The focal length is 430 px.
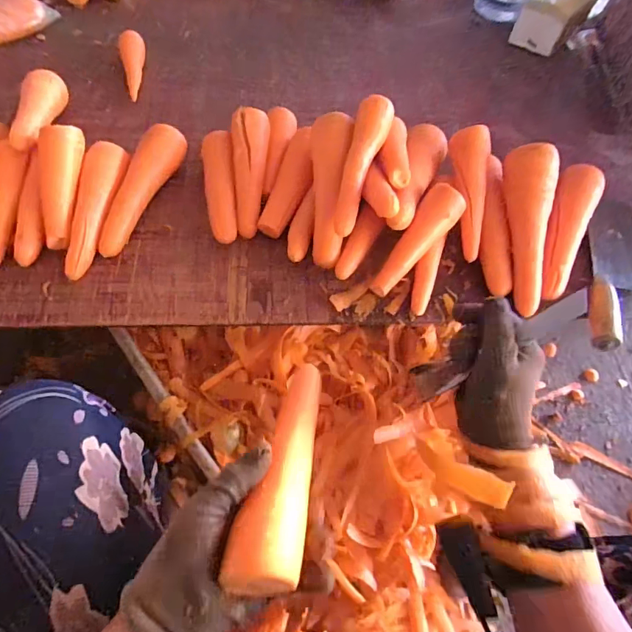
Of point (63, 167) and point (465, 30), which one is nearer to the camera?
point (63, 167)

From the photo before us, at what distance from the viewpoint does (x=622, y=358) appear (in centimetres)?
88.5

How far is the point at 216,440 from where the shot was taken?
0.52m

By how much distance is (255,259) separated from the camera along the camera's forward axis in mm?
548

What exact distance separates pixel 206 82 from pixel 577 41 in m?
0.86

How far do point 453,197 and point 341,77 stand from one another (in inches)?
14.63

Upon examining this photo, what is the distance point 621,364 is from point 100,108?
1066 mm

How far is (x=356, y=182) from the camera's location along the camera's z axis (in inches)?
19.86

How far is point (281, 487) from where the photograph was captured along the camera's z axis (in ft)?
1.03

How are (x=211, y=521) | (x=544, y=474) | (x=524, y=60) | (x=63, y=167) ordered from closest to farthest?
(x=211, y=521), (x=544, y=474), (x=63, y=167), (x=524, y=60)

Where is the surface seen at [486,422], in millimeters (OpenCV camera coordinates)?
(142, 88, 361)

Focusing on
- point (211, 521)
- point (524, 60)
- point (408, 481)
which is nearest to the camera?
point (211, 521)

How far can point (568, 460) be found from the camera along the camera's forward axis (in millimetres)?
790

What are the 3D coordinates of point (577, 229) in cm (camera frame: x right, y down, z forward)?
(33.0, -10.9, 54.3)

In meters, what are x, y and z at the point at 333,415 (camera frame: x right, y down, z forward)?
(0.023, 0.129, 0.565)

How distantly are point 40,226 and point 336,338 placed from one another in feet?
1.29

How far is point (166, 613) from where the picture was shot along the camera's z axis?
27.1cm

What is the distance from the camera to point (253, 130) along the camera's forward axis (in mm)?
571

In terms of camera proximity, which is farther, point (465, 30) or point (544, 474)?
point (465, 30)

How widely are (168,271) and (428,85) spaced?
0.55 m

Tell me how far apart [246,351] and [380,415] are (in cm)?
18.8

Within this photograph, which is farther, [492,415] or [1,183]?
[1,183]

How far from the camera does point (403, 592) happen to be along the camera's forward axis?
456 millimetres
